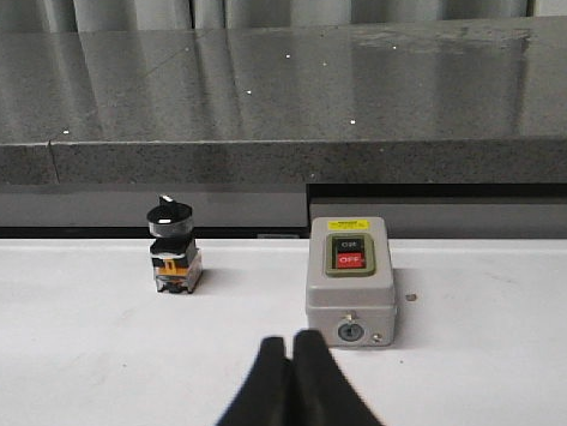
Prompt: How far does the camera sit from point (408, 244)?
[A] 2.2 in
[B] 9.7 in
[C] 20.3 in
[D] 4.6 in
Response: C

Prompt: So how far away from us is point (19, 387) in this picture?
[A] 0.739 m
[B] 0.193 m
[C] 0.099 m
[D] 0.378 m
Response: D

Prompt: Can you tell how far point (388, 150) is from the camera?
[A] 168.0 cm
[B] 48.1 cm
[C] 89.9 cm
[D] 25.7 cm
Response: B

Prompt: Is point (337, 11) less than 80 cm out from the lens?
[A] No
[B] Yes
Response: A

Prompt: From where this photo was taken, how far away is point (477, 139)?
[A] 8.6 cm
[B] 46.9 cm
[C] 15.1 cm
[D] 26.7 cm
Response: B

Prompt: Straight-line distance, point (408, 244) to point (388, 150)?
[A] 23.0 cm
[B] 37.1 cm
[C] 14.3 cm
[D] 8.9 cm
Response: D

